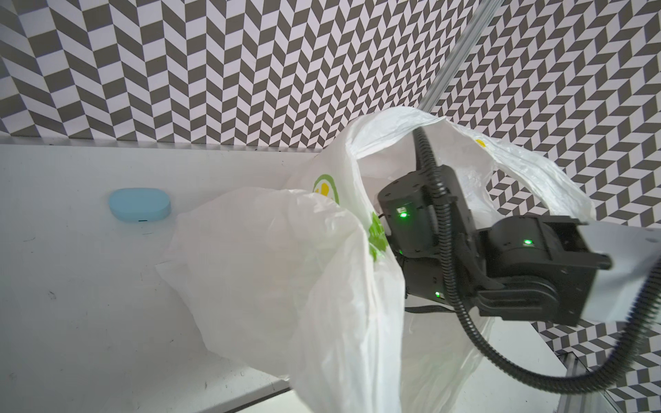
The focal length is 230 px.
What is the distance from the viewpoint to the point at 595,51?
44.9 centimetres

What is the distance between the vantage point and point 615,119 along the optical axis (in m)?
0.45

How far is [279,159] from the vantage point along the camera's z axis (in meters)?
0.51

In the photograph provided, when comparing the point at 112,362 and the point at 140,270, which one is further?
the point at 140,270

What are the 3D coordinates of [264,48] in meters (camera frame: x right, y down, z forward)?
(-0.141, -0.272, 0.386)

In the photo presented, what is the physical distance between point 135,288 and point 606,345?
2.922ft

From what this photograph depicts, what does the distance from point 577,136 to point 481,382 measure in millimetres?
515

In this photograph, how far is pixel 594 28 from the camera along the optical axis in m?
0.44

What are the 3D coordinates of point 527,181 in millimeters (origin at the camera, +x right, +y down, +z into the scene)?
(151, -31, 194)

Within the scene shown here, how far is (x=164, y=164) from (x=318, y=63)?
326 mm

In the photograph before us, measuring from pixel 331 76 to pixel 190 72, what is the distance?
0.26 metres

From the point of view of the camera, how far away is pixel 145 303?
0.26m

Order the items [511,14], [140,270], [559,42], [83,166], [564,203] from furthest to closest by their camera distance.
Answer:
[511,14] > [559,42] > [83,166] > [140,270] > [564,203]

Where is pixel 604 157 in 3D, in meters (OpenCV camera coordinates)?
(0.521, -0.124, 0.467)

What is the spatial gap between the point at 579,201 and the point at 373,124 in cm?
18.2

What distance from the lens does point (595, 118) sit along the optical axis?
46.6 cm

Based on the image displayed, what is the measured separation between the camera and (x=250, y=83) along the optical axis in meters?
0.41

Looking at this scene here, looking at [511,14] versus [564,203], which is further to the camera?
[511,14]

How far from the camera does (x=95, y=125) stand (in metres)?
0.35

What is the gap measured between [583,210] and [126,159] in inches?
21.78

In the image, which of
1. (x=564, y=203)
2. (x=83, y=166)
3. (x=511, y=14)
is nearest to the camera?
(x=564, y=203)

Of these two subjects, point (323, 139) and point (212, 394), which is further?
point (323, 139)

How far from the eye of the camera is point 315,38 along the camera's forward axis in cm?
41.5
